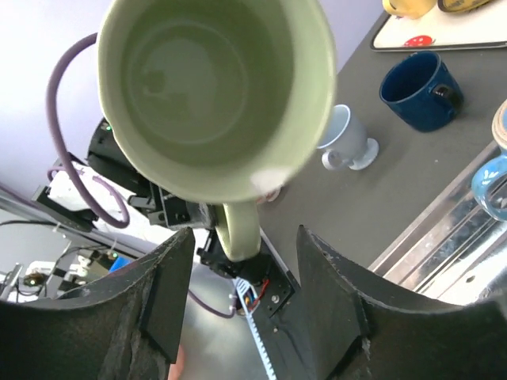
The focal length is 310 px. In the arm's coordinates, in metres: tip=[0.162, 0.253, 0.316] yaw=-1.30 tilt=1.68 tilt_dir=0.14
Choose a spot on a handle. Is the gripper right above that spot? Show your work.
Handle: at (238, 229)
Where the gripper would land: below the image
Offset right in the image ≈ 0.005 m
Offset up in the image ≈ -0.004 m
Image right, in the arm's axes = (cos(yaw), sin(yaw)) = (cos(-1.30), sin(-1.30)) = (0.267, -0.964)
Image up, in the arm's axes = (-sin(yaw), cos(yaw)) = (0.964, 0.267)
Move = offset right × image right + offset up × image up = 0.005 × (0.267, -0.964) + (-0.004) × (0.964, 0.267) = (-0.003, -0.006) m
Target = tip + move = (0.162, 0.253) + (-0.003, -0.006) = (0.159, 0.247) m
Distance to move = √((-0.003)² + (-0.006)²) = 0.007 m
Lined up (within 0.02 m)? 0.007 < 0.02, so yes
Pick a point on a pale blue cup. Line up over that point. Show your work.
Pale blue cup: at (346, 141)
Where the gripper would land: below the image
Offset right in the image ≈ -0.006 m
Offset up in the image ≈ 0.331 m
Image right, in the arm's axes = (cos(yaw), sin(yaw)) = (cos(-1.30), sin(-1.30)) = (0.267, -0.964)
Image up, in the arm's axes = (-sin(yaw), cos(yaw)) = (0.964, 0.267)
Move = offset right × image right + offset up × image up = -0.006 × (0.267, -0.964) + 0.331 × (0.964, 0.267) = (0.317, 0.094) m
Target = tip + move = (0.162, 0.253) + (0.317, 0.094) = (0.479, 0.347) m
Distance to move = √(0.317² + 0.094²) = 0.331 m
Lined up before the move (within 0.02 m)? 0.331 ≥ 0.02, so no
